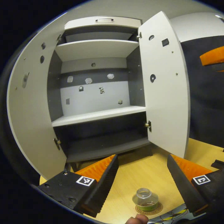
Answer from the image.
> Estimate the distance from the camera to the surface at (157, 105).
The depth is 0.384 metres.
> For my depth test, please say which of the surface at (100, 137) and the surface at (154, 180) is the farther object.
Probably the surface at (100, 137).
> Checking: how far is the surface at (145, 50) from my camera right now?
Its depth is about 0.393 metres.
